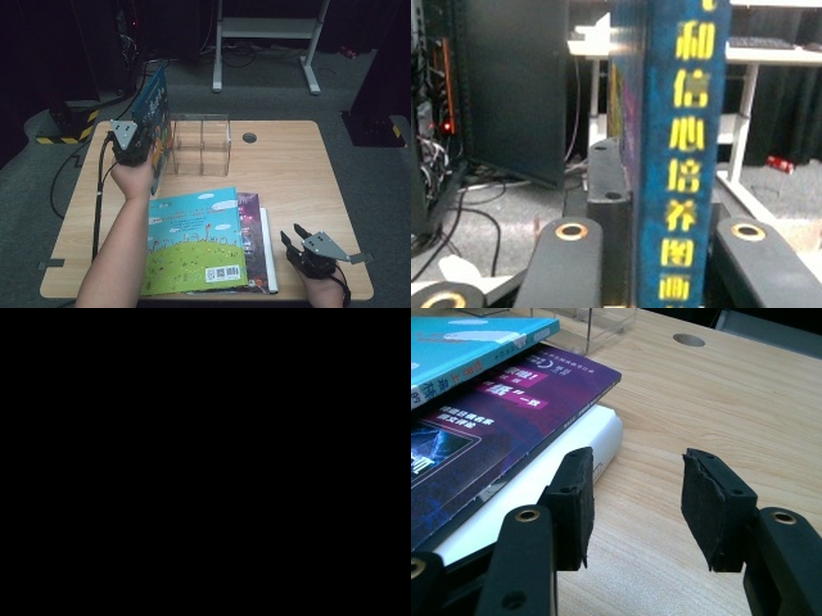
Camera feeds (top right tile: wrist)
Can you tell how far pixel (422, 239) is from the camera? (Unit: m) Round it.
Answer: Pixel (422, 239) sits 1.4 meters from the camera.
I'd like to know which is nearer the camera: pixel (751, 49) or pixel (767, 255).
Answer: Looking at pixel (751, 49) and pixel (767, 255), the camera sits closer to pixel (767, 255).
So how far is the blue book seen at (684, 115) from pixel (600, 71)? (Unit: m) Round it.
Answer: In the real scene, the blue book seen at (684, 115) and pixel (600, 71) are separated by 1.7 meters, point to point.
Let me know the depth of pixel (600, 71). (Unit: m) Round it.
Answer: Pixel (600, 71) appears at a camera distance of 1.7 meters.
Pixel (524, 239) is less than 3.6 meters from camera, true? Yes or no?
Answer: yes
